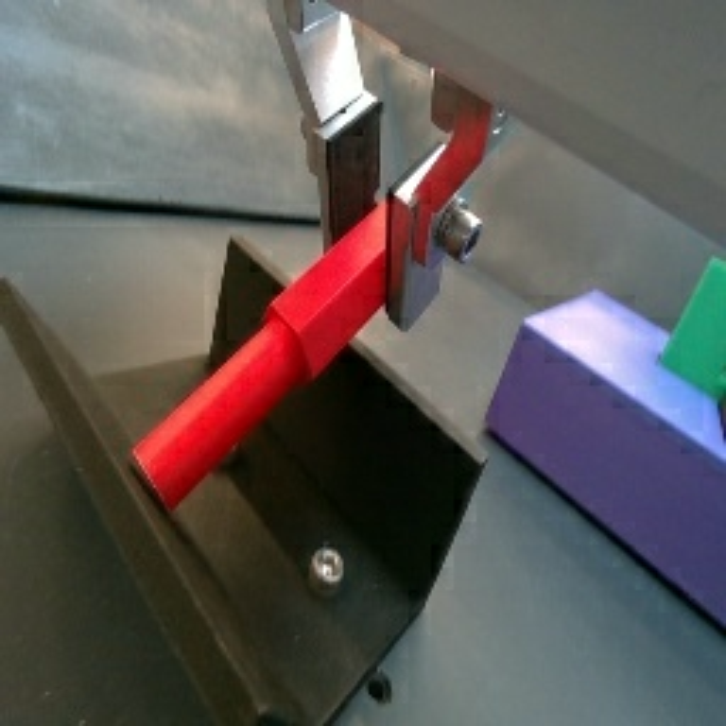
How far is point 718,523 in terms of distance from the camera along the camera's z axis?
0.629 ft

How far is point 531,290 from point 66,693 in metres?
0.515

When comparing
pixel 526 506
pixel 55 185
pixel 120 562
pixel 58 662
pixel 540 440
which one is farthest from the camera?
pixel 55 185

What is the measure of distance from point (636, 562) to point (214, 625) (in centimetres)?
21.6

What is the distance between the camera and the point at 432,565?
13.6cm

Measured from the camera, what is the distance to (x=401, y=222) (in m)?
0.119

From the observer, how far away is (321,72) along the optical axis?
12.2cm

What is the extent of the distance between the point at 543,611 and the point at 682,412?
0.376ft

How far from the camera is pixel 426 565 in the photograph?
138 millimetres

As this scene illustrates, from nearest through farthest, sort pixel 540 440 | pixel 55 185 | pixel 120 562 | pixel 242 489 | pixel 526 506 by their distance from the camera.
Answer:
pixel 120 562, pixel 242 489, pixel 526 506, pixel 540 440, pixel 55 185

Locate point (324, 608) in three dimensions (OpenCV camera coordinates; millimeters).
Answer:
(-9, 52, 125)

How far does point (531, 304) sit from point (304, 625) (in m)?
0.467

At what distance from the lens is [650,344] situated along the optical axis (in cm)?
31.9

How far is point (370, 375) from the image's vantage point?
0.143 m

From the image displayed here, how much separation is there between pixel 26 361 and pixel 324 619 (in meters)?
0.091

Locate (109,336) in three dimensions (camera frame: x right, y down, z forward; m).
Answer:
(-0.107, -0.009, 0.191)

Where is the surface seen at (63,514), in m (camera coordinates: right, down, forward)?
(-0.083, 0.032, 0.124)

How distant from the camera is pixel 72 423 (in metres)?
0.097

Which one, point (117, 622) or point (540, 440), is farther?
point (540, 440)

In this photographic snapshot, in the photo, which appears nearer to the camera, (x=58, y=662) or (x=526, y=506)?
(x=58, y=662)

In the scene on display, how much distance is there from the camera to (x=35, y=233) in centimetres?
23.2

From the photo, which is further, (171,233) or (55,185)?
(171,233)

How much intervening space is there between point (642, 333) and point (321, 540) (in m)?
0.310
